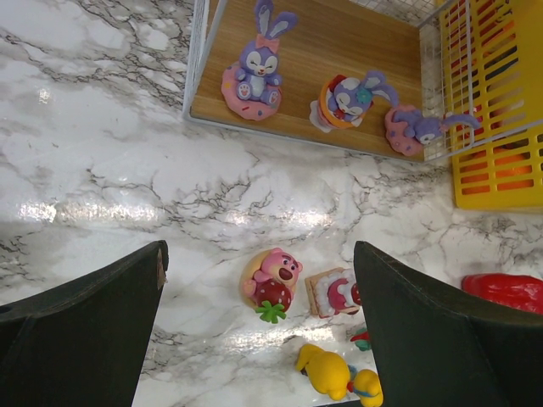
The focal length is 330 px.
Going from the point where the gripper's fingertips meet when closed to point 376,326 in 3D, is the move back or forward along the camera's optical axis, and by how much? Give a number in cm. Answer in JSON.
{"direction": "back", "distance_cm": 3.2}

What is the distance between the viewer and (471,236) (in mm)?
449

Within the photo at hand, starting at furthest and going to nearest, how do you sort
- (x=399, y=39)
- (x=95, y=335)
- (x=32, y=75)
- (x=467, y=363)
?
(x=399, y=39)
(x=32, y=75)
(x=95, y=335)
(x=467, y=363)

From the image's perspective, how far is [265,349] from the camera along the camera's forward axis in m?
0.324

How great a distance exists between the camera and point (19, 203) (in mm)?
266

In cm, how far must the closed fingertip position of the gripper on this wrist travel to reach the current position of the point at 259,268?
16.5

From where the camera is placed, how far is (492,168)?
382 mm

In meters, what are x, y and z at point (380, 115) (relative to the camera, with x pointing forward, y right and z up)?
(0.399, 0.129, 0.111)

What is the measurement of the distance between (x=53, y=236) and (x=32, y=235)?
0.014 metres

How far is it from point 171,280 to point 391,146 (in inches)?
11.32

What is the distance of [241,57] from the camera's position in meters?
0.302

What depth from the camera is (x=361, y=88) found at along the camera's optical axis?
294mm

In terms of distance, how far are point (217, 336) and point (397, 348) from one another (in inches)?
9.55

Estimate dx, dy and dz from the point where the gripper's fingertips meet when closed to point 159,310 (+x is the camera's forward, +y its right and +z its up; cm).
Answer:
(14.5, -9.5, -7.3)

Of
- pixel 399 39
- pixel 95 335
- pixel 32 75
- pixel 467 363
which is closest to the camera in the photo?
pixel 467 363

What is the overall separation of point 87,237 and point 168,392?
0.496 ft

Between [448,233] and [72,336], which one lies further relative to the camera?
[448,233]

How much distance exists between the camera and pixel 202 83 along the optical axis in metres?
0.323

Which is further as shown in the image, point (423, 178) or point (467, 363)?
point (423, 178)

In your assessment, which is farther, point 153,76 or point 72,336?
point 153,76

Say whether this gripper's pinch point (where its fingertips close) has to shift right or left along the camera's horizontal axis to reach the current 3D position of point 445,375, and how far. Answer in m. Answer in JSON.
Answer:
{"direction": "right", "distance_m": 0.043}

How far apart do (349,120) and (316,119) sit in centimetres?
4.5

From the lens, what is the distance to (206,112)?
1.051 ft

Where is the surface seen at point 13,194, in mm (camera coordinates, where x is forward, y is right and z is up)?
(265, -210, 10)

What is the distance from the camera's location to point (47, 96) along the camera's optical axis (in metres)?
0.283

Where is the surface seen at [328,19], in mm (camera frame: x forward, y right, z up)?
(395, 66, 225)

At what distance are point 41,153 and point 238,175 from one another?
0.563 feet
